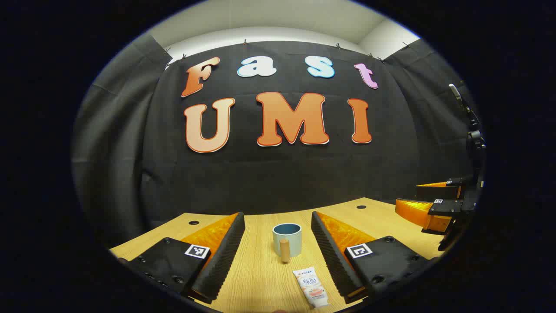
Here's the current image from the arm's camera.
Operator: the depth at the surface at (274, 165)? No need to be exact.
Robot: 68 cm
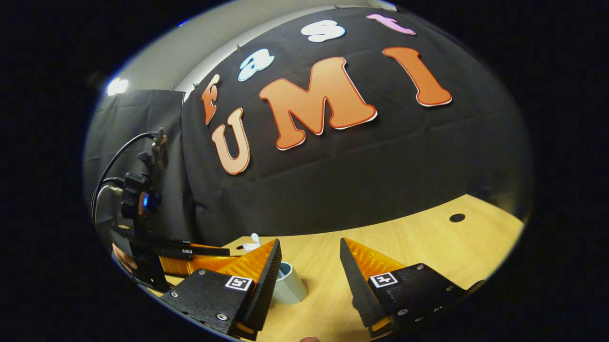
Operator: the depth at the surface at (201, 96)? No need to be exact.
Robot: 74 cm
